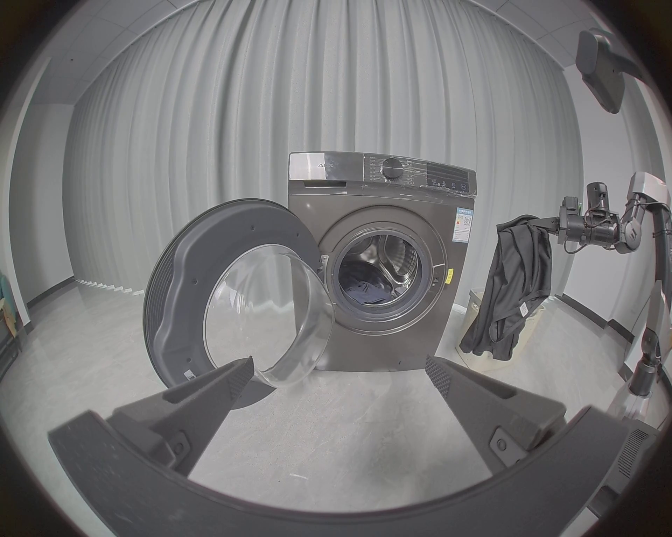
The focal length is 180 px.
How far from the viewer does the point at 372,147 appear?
0.886 meters

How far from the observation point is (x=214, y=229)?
0.752 ft

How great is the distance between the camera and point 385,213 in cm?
51.4

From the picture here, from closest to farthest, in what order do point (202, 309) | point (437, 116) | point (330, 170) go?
point (202, 309) < point (330, 170) < point (437, 116)

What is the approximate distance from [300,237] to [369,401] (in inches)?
25.88

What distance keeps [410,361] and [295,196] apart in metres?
0.786

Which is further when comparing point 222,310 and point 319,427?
point 319,427

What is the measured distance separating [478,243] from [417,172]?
3.240ft

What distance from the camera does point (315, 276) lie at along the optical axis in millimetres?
415

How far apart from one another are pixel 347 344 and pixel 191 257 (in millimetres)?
614

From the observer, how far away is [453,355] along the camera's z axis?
0.800 metres

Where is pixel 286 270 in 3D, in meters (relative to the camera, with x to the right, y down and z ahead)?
(-0.109, 0.006, 0.396)

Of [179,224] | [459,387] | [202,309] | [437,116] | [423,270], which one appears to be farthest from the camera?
[179,224]

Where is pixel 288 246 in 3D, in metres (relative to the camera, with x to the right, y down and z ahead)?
(-0.103, -0.045, 0.386)

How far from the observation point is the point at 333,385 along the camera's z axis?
678mm

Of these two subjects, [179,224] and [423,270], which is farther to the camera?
[179,224]

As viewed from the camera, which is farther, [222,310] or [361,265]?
[361,265]

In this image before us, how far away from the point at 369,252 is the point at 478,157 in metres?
1.004

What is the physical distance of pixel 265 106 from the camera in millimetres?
784

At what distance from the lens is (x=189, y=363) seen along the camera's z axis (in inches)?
8.23

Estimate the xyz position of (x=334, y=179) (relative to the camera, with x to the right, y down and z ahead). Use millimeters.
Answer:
(-4, -242, 470)

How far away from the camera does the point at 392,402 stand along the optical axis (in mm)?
593

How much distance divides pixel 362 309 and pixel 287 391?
45.3 centimetres
